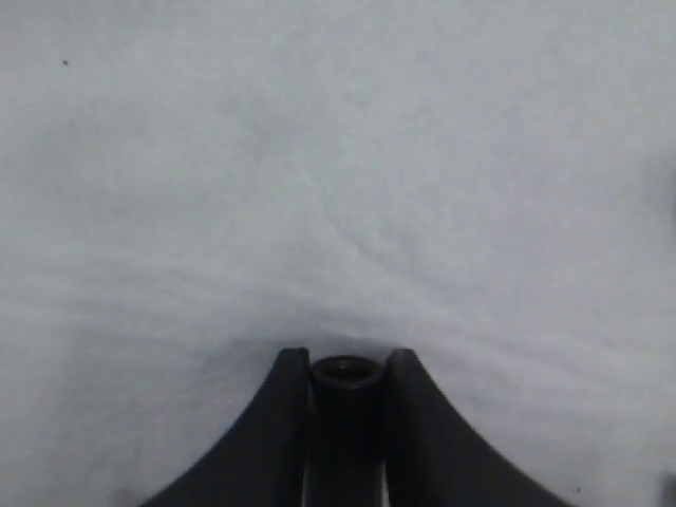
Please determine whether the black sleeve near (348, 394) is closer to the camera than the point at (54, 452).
yes
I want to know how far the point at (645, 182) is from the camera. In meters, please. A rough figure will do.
0.13 meters
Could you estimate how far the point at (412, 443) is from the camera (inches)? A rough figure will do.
3 inches
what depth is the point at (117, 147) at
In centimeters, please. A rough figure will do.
12 centimeters
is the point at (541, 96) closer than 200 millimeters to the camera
yes
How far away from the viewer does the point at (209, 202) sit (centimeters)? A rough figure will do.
13 centimeters
